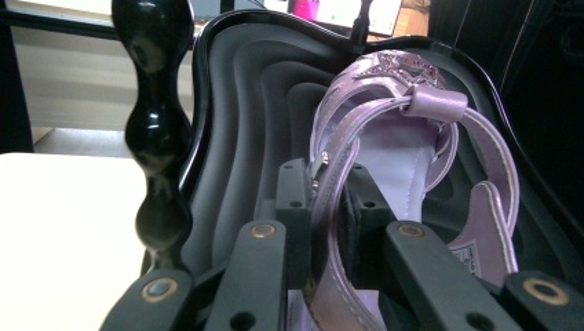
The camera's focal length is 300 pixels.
Operator: Which is nearest the camera out of point (110,273) and point (40,117)?
Robot: point (110,273)
Operator: In terms of depth, which comes first from the camera: point (451,47) or point (540,195)?
Robot: point (540,195)
Operator: Tell me how far into the scene point (517,59) sits, measured from the camera. In cm, please.
Robot: approx. 112.4 cm
Operator: Distance of point (229,71) from the lens, in cm?
Robot: approx. 23.7 cm
Operator: depth from camera for point (259,22)
In cm, please.
Robot: approx. 27.3 cm
Operator: how far apart point (259,22) and point (110,273)
In cm, please.
Robot: approx. 26.3 cm
